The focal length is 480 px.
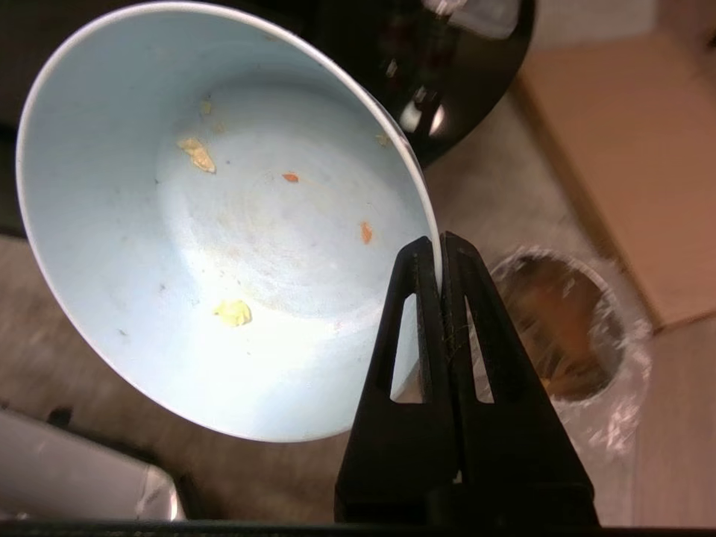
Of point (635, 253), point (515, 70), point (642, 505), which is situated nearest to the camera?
point (515, 70)

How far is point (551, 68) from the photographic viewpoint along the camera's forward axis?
1085 millimetres

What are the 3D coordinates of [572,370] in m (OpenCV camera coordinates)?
(0.295, 0.141, 0.637)

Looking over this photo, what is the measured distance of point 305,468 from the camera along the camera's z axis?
0.775 meters

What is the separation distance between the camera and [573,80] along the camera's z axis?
107.3cm

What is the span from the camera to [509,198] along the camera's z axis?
1014 millimetres

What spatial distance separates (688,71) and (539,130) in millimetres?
433

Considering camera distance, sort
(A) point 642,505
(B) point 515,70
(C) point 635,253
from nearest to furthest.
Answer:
(B) point 515,70, (A) point 642,505, (C) point 635,253

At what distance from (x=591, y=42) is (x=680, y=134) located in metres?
0.312

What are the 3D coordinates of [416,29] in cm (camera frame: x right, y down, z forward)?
(7.6, -31.4, 62.4)

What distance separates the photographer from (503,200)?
1.011 metres

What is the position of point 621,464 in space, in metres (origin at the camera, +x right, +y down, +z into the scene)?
(0.464, 0.346, 0.804)

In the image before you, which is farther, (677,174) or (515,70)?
(677,174)

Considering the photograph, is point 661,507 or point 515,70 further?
point 661,507

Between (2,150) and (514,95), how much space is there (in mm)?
993

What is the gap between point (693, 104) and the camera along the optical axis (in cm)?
105.9

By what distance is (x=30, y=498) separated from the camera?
528 mm

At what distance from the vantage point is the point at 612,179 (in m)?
0.963

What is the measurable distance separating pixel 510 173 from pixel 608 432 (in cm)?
64.0

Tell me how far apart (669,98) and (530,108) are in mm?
337

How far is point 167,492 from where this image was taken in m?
0.535

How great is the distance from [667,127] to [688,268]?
0.353 meters

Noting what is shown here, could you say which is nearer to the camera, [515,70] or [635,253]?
[515,70]
